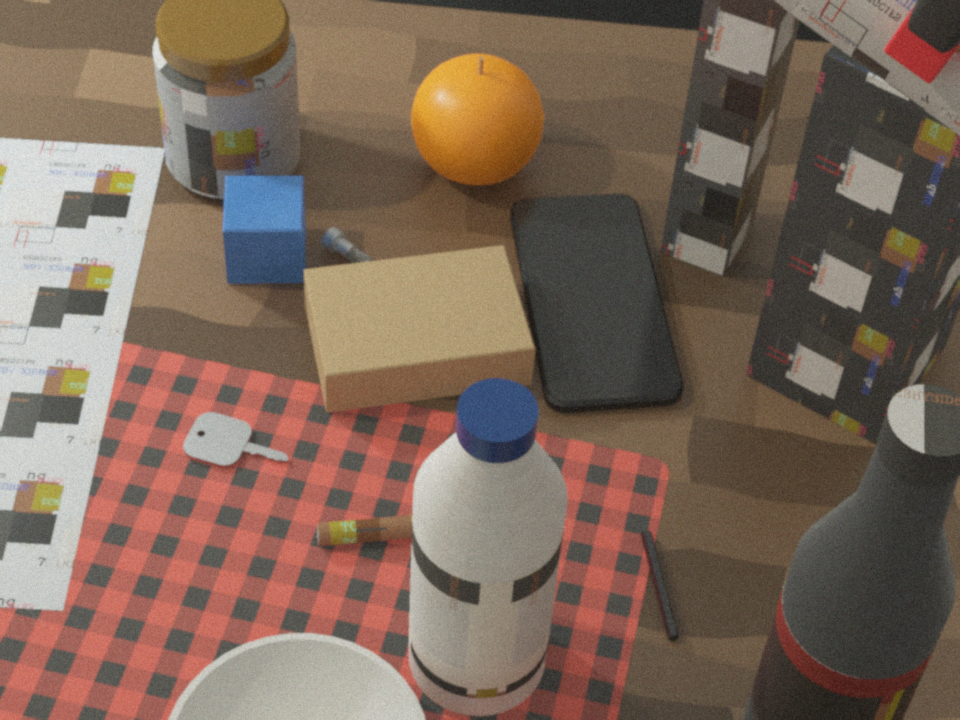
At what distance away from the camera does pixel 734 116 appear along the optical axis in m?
0.877

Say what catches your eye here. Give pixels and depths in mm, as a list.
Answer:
- bottle [870,579]: 641 mm

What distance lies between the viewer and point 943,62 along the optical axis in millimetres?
576

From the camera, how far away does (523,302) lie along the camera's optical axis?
0.938 meters

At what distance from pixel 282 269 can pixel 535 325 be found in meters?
0.132

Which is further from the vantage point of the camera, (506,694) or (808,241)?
(808,241)

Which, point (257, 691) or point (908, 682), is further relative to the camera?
point (257, 691)

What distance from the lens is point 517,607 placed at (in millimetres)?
722

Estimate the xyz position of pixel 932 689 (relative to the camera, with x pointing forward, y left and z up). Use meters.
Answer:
(0.801, -0.199, -0.145)

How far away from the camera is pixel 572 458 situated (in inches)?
34.42

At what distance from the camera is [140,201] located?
971 mm

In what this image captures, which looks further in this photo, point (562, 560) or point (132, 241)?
point (132, 241)

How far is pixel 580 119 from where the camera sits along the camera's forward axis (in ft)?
3.378

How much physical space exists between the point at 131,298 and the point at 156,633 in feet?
0.655

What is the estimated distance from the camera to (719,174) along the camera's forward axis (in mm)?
907

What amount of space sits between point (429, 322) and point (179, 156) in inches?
6.87

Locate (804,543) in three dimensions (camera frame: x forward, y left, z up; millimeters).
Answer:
(672, -120, -68)

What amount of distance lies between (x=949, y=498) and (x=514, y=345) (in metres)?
0.303
